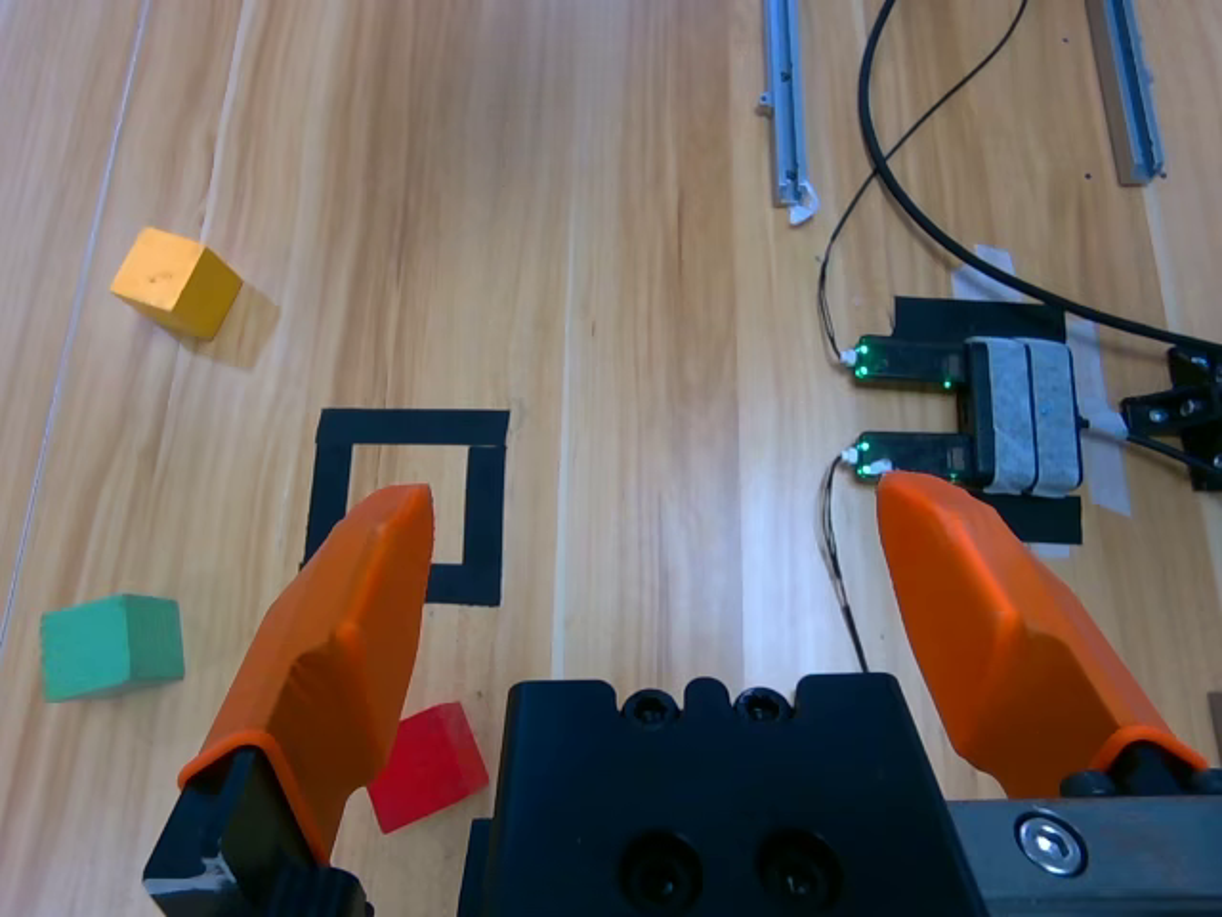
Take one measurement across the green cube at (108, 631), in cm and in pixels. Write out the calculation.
Actual span ≈ 4.2 cm
Edge pixels: (104, 598), (117, 690)
Span in the image = sqrt((117 - 104)^2 + (690 - 598)^2) = 93 px
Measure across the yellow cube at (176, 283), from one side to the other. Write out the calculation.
Actual span ≈ 4.7 cm
Edge pixels: (156, 320), (201, 242)
Span in the image = sqrt((201 - 156)^2 + (320 - 242)^2) = 90 px
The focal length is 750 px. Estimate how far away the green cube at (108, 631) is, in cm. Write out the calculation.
Depth = focal length * actual span / span in the image = 750 * 4.2 / 93 = 33.9 cm
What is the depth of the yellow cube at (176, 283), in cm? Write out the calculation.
Depth = focal length * actual span / span in the image = 750 * 4.7 / 90 = 39.2 cm
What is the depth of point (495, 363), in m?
0.404
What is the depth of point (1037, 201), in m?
0.410
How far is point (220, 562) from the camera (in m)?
0.384
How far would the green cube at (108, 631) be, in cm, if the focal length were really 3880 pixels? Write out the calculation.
Depth = focal length * actual span / span in the image = 3880 * 4.2 / 93 = 175.2 cm
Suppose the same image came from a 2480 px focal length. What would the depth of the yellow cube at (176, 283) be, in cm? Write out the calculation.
Depth = focal length * actual span / span in the image = 2480 * 4.7 / 90 = 129.5 cm
